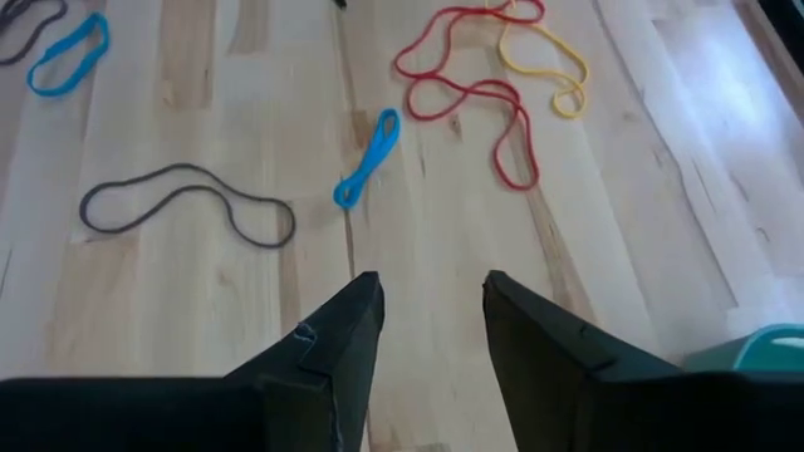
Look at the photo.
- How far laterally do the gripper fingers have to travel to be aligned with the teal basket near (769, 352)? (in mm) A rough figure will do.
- 170 mm to the right
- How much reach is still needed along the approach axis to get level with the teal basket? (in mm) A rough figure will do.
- 68 mm
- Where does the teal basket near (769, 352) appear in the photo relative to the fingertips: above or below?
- below
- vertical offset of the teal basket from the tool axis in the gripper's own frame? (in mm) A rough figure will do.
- 74 mm down
